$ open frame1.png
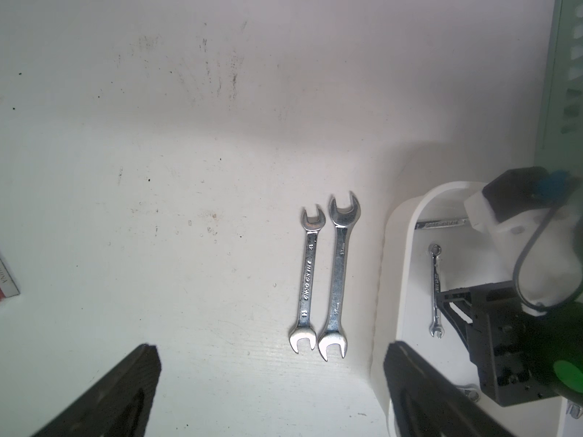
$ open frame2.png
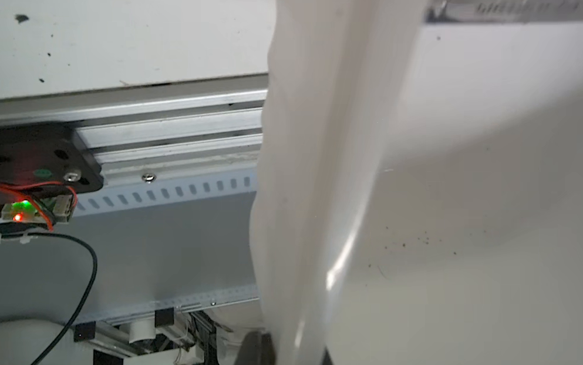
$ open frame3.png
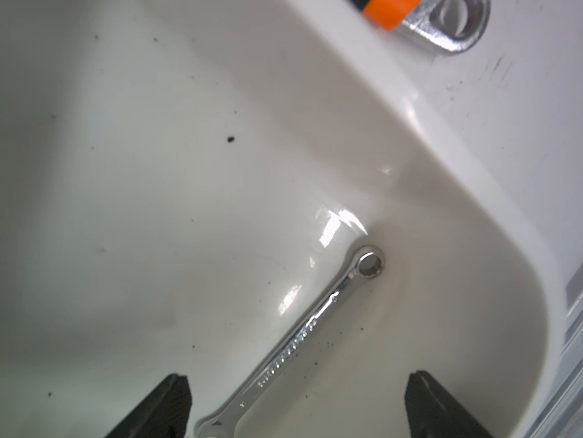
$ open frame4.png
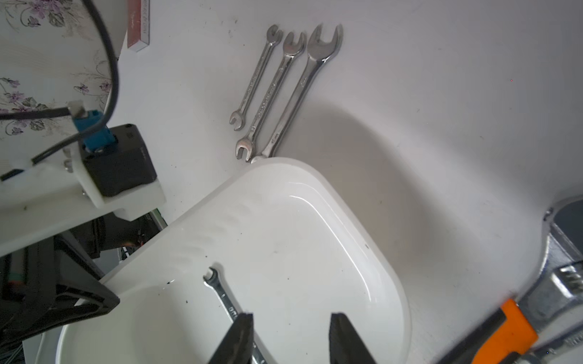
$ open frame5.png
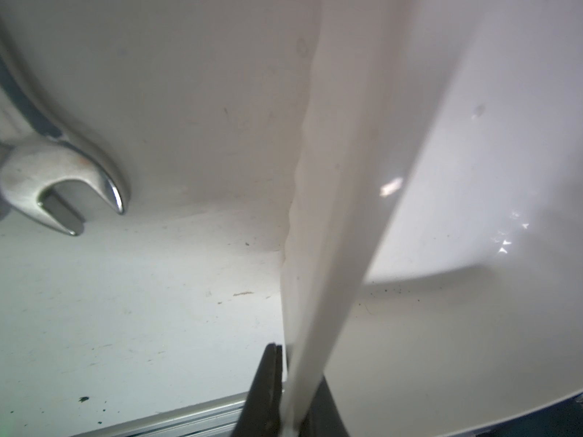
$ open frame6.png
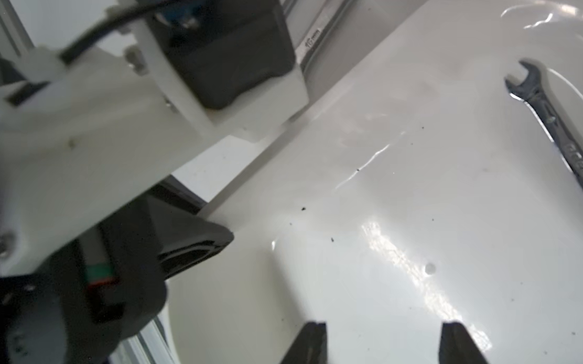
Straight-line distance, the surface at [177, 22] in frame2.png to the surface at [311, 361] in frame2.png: 155 mm.
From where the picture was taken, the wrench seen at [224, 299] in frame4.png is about 257 mm away.
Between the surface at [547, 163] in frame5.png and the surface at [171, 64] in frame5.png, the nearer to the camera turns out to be the surface at [171, 64] in frame5.png.
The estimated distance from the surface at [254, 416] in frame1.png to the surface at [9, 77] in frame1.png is 435 mm.
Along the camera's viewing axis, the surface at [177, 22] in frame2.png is 178 mm out.
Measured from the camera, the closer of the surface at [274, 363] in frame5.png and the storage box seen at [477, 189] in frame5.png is the surface at [274, 363] in frame5.png.
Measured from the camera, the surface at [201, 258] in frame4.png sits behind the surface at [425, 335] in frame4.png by 38 mm.
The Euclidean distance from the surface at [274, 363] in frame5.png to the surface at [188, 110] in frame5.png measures 81 mm.
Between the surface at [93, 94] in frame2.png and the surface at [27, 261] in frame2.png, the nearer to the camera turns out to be the surface at [93, 94] in frame2.png.
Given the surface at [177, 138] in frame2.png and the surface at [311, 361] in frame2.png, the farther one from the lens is the surface at [177, 138] in frame2.png.
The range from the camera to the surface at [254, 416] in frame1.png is 275 mm.
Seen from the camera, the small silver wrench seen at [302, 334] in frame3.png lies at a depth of 129 mm.
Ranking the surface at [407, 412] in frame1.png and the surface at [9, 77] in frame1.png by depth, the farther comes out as the surface at [9, 77] in frame1.png.
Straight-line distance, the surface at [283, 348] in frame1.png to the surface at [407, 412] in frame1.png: 210 mm.
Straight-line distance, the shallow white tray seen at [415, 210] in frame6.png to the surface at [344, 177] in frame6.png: 45 mm.
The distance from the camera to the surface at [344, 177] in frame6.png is 204 mm.
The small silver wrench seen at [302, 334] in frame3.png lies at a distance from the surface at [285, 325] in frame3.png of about 9 mm.
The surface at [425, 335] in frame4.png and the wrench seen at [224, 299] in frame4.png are 190 mm apart.
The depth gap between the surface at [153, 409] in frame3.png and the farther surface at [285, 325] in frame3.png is 51 mm.
